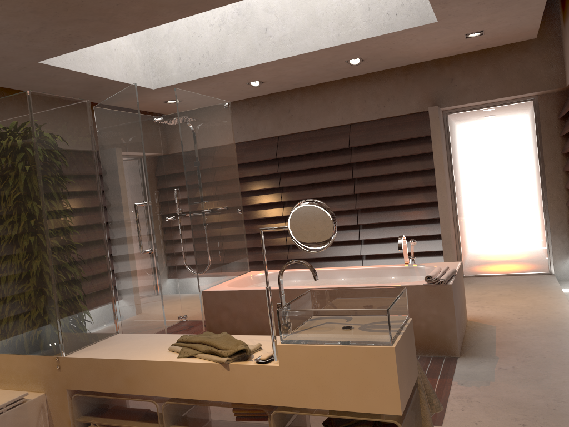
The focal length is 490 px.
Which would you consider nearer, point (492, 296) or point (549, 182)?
point (492, 296)

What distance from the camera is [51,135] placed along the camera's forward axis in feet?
7.43

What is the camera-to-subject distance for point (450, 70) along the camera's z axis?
18.1 ft

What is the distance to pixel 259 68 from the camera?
4.89 meters

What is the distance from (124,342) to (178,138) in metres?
3.14

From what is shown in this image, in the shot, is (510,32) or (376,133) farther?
(376,133)

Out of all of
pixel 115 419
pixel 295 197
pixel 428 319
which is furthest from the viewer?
pixel 295 197

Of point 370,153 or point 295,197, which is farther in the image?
point 295,197

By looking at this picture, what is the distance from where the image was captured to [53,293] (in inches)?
87.4

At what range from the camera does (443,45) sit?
484 centimetres

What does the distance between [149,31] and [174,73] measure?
56 cm

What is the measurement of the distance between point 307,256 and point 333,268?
181cm

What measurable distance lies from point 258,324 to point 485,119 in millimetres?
3655

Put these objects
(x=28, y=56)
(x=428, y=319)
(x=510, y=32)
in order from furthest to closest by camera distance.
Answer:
(x=510, y=32)
(x=28, y=56)
(x=428, y=319)

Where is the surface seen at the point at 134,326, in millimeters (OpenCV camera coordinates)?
(-1297, 979, 4267)

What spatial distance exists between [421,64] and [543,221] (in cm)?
224

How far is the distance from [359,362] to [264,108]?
5194mm

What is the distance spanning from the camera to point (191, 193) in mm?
4147

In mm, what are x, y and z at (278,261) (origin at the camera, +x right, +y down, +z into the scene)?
(-85, 642, 6585)

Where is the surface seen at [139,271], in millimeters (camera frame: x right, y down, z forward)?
(-1194, 474, 4064)

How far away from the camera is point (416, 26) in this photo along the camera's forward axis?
414 centimetres

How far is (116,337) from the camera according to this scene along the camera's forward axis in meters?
2.46

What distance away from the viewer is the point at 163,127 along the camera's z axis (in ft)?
17.1
